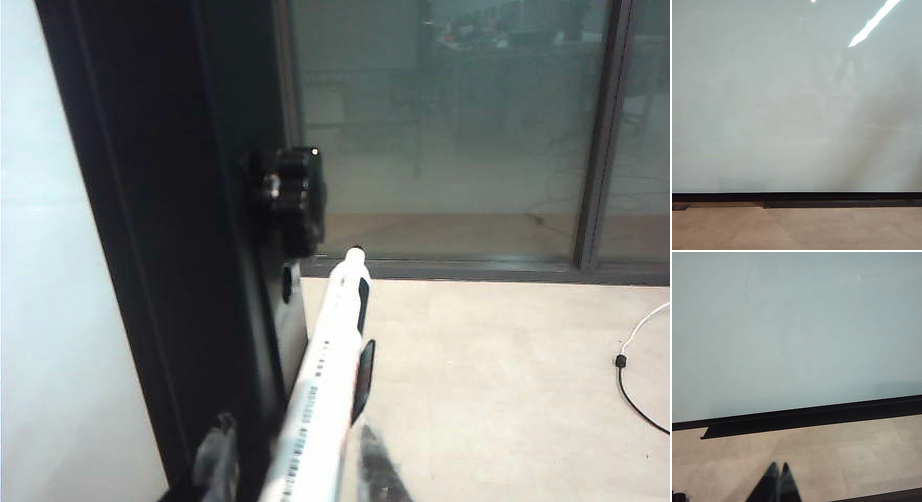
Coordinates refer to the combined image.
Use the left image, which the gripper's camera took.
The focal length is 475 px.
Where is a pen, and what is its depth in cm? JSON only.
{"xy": [322, 388], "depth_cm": 10.5}
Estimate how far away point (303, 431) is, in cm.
9.5
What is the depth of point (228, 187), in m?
0.082
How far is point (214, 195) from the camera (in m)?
0.082
